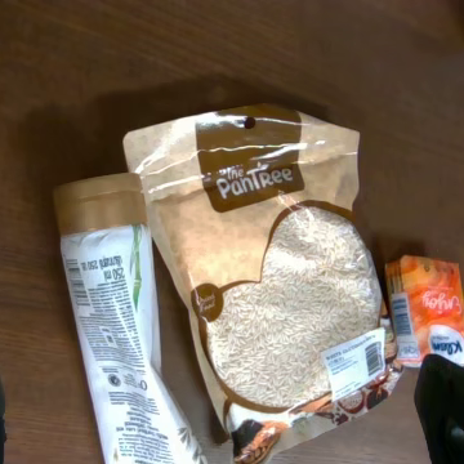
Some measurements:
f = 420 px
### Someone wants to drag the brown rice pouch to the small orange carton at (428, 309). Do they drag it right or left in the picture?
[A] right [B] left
[A] right

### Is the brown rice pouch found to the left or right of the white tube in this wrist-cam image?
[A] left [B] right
[B] right

